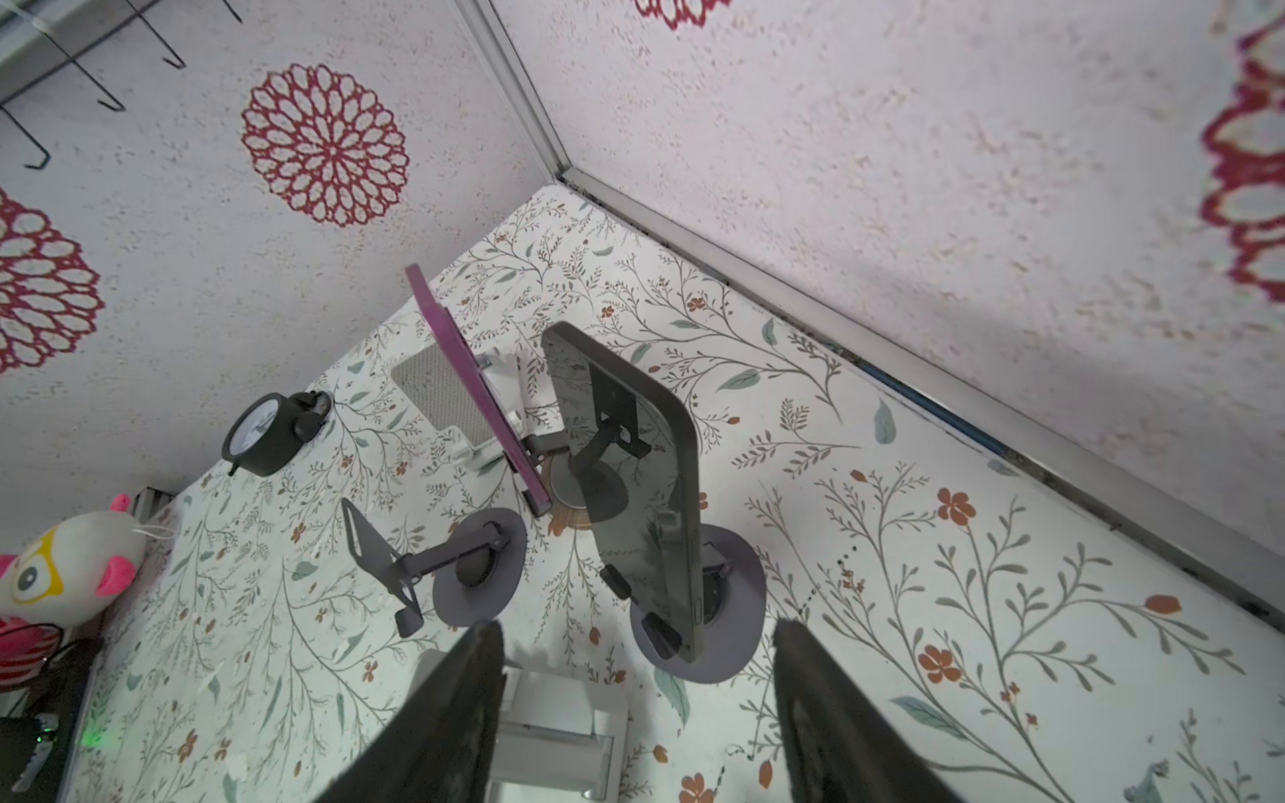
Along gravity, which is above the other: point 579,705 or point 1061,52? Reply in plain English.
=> The one that's higher is point 1061,52.
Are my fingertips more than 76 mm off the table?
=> Yes.
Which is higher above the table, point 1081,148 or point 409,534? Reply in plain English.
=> The one that's higher is point 1081,148.
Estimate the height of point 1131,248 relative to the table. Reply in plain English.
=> Point 1131,248 is 96 mm above the table.
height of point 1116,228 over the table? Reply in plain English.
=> Point 1116,228 is 102 mm above the table.
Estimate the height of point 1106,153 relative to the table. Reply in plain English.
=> Relative to the table, the height of point 1106,153 is 131 mm.
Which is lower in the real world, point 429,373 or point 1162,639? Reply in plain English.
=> The one that's lower is point 1162,639.
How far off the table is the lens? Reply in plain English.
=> The lens's height over the table is 281 mm.
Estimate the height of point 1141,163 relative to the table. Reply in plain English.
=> Relative to the table, the height of point 1141,163 is 130 mm.
